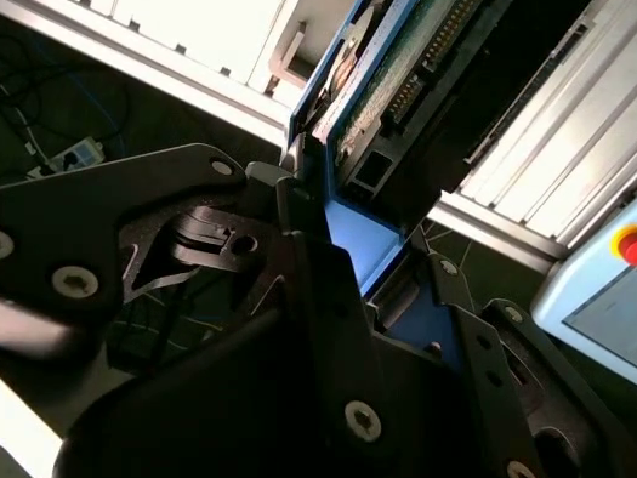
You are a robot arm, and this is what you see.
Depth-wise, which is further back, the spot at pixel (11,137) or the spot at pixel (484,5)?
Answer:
That's the spot at pixel (11,137).
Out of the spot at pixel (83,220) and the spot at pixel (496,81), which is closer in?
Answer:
The closer one is the spot at pixel (83,220).
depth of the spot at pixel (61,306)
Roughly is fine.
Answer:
Around 6 cm.
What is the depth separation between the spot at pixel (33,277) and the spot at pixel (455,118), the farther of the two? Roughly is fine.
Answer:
Looks like 5 cm.
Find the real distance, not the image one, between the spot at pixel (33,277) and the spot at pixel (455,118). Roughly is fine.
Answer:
Around 10 cm, point to point.
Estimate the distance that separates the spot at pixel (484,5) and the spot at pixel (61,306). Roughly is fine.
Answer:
Straight line: 10 cm.
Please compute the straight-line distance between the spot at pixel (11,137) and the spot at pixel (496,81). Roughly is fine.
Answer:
About 150 cm.
